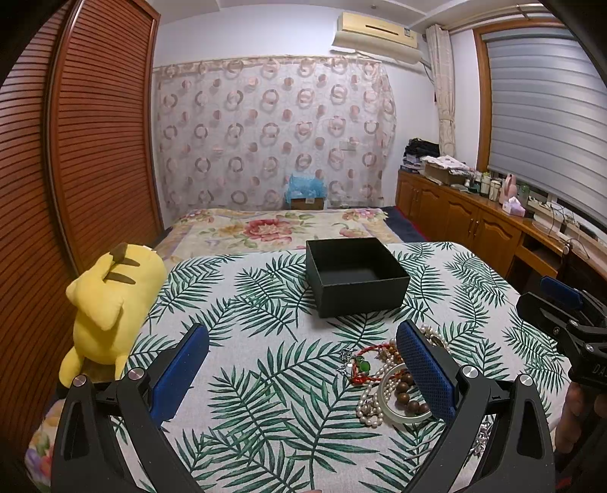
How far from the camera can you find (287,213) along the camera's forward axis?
1.451 m

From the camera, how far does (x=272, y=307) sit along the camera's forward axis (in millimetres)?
328

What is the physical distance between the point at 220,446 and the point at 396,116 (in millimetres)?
2563

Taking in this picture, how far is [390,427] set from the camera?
170 millimetres

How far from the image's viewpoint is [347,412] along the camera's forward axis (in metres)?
0.191

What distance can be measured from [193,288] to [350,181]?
2.083m

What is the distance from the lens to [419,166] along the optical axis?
1898 mm

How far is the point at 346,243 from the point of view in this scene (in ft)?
1.294

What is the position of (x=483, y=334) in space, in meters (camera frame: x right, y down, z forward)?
(0.271, 0.115, 0.259)

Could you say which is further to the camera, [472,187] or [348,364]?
[472,187]

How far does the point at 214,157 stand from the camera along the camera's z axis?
6.203 feet

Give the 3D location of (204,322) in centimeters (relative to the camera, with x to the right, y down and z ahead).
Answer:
(-13.6, 8.9, 29.5)

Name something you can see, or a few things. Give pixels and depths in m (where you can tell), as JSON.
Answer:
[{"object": "black box", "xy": [355, 279]}, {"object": "slatted wooden wardrobe", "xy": [76, 152]}, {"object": "floral bedspread", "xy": [281, 226], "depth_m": 1.317}, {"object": "yellow plush toy", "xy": [110, 303], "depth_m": 0.386}, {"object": "jewelry", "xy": [383, 383], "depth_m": 0.211}]

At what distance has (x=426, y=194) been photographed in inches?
70.46

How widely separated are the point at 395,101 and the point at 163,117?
2.245 metres

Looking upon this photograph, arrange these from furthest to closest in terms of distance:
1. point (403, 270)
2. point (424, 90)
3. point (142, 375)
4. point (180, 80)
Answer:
point (424, 90) > point (180, 80) > point (403, 270) > point (142, 375)

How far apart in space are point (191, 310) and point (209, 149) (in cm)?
198.8

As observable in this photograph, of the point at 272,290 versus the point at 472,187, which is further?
the point at 472,187
